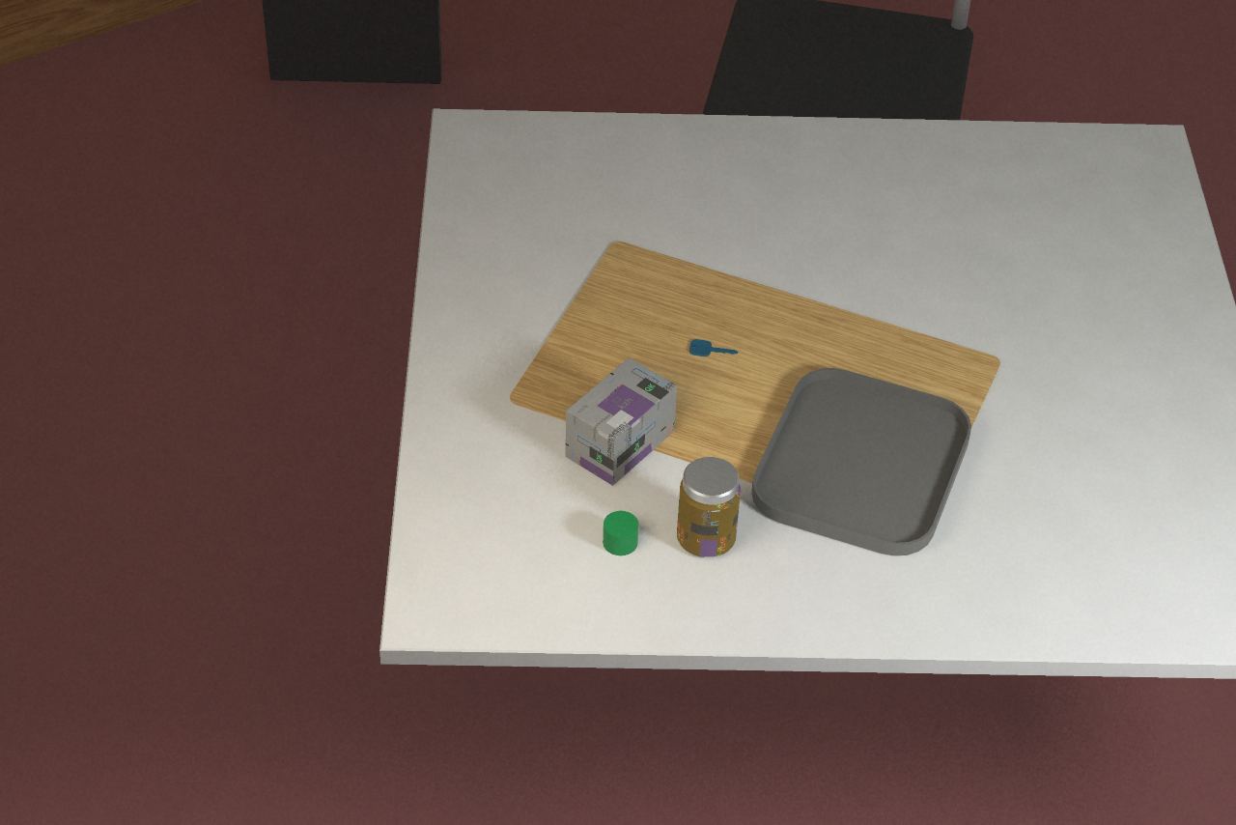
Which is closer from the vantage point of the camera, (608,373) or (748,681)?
(608,373)

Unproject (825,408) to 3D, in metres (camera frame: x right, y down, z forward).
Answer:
(0.249, -0.005, 2.647)

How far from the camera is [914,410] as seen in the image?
2.65 m

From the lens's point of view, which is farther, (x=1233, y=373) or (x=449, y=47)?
(x=449, y=47)

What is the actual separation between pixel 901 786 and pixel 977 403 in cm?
94.0

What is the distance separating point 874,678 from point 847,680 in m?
0.04

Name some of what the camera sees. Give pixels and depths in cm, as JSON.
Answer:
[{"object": "box", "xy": [620, 421], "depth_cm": 251.6}, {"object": "jar", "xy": [708, 507], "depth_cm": 241.9}]

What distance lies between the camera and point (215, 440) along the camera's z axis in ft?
12.71

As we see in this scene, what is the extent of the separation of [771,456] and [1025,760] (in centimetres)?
108.2

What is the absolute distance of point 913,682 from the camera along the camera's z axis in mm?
3540

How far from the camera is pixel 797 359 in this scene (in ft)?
8.89

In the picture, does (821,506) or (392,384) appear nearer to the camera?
(821,506)

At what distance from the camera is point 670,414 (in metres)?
2.59

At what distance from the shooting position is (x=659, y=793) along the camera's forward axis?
3.38 m

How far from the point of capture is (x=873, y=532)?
98.77 inches

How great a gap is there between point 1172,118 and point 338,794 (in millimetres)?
2341

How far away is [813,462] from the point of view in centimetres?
258.4

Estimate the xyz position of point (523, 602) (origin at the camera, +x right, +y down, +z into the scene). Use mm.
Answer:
(-104, 209, 2430)
